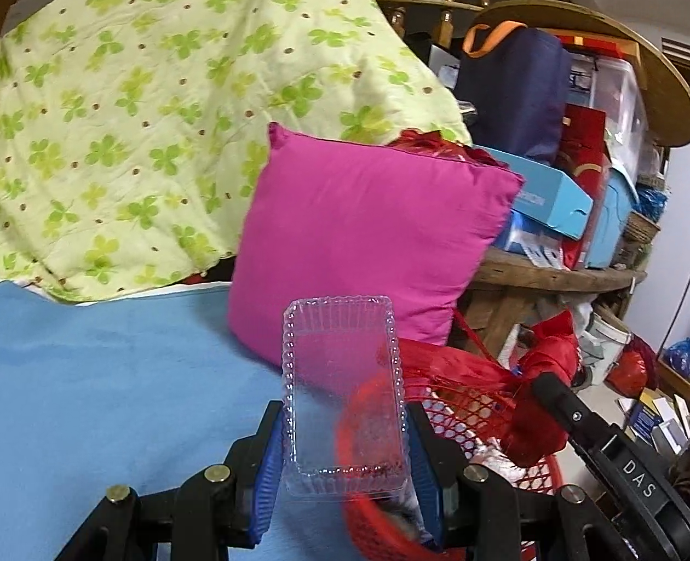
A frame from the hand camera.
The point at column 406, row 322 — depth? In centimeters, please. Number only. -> 38.6
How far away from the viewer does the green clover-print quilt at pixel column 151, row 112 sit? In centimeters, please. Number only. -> 76.7
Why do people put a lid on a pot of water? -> A lid traps heat so the water boils faster.
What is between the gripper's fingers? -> It is a clear plastic rectangular container.
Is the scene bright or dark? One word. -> Bright
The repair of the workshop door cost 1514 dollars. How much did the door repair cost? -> 1514 dollars
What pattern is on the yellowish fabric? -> It has a print of green clover-like leaves with small brown dots.
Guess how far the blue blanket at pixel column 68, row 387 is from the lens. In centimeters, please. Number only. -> 36.4
